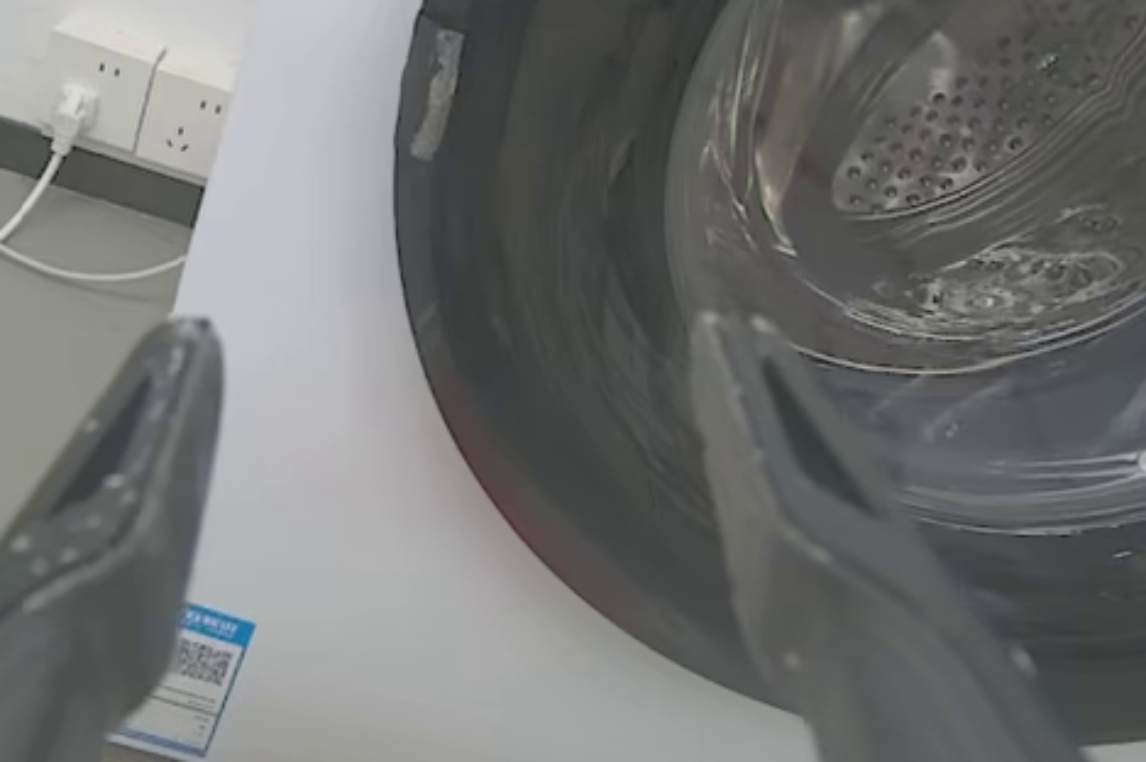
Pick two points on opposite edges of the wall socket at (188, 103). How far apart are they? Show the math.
True size ≈ 12.2 cm
Edge pixels: (166, 170), (204, 56)
Apparent size = √((204 - 166)² + (170 - 56)²) = 120 px
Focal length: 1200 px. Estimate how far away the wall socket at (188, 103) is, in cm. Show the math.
Depth = focal length × true size / apparent size = 1200 × 12.2 / 120 = 122.0 cm
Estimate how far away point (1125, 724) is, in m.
0.505
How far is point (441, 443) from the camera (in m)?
0.520
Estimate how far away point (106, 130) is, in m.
1.180
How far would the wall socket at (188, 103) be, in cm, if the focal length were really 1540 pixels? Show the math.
Depth = focal length × true size / apparent size = 1540 × 12.2 / 120 = 156.6 cm
